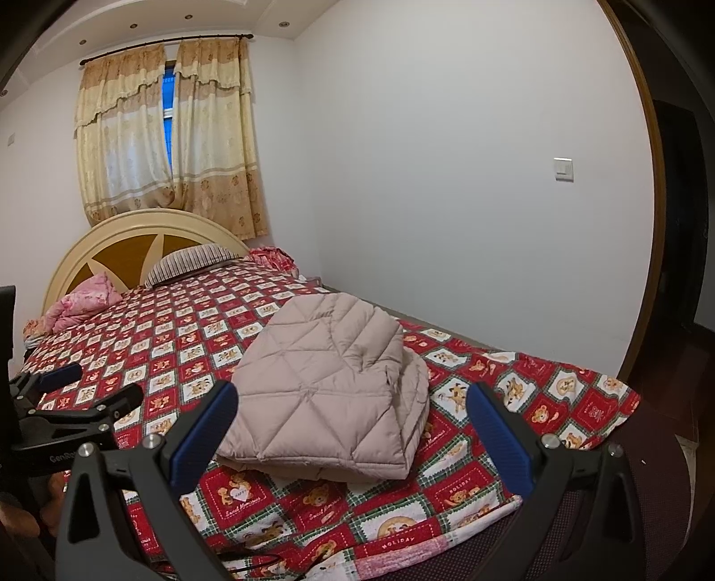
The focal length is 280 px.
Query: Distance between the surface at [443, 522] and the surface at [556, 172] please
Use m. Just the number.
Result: 1.19
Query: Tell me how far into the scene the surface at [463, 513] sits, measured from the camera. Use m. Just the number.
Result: 0.19
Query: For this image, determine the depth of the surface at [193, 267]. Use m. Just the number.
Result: 1.45
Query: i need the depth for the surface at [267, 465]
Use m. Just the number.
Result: 0.25
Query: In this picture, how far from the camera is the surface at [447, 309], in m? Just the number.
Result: 1.50
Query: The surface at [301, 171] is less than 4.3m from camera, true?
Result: yep
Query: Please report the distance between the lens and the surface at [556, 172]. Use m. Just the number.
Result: 0.77
